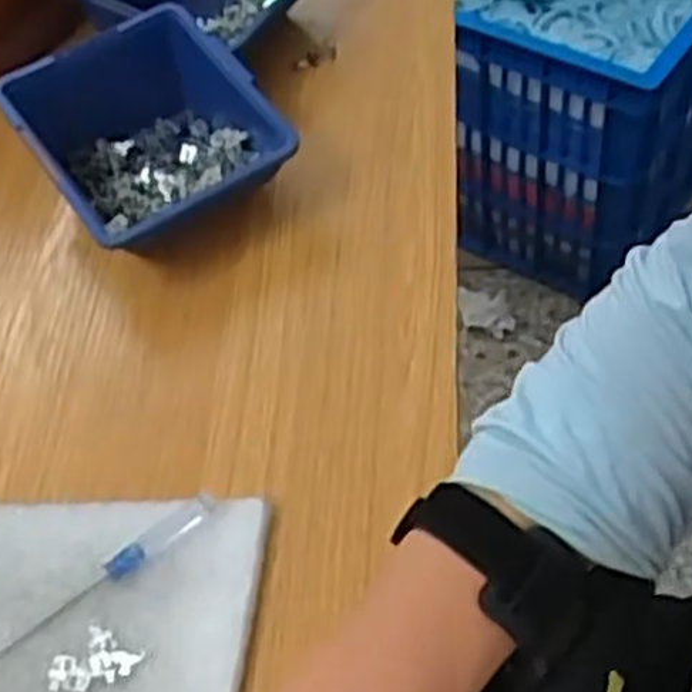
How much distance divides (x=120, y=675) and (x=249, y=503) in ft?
0.29

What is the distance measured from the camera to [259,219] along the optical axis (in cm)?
59.2

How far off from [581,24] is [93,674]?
4.151 ft

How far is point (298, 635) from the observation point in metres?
0.45

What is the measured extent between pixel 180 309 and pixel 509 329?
0.85 m

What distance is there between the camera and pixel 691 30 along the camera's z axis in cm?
110.6

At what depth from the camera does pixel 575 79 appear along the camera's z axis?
3.613 feet

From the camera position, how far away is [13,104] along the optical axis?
0.59 meters

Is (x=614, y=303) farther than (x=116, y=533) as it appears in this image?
No

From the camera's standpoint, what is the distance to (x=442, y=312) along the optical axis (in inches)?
20.88

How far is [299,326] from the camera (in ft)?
1.78

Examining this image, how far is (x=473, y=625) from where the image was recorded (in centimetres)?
35.2

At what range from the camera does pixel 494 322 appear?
4.438 ft

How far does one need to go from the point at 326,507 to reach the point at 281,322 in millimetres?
113

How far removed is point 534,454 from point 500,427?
0.059 ft

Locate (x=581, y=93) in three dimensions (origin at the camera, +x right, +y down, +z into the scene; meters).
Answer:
(0.260, -0.279, 1.113)

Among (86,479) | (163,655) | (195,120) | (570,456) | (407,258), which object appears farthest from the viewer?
(195,120)

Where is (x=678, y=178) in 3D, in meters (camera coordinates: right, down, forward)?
(0.438, -0.220, 1.326)

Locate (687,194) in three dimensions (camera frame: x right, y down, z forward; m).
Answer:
(0.468, -0.207, 1.380)

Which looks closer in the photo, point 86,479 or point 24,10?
point 86,479

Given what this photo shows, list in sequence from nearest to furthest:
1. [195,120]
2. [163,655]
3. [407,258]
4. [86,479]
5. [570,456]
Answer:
[570,456], [163,655], [86,479], [407,258], [195,120]

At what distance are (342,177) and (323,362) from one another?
0.456ft

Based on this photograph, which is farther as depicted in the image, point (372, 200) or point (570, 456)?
point (372, 200)
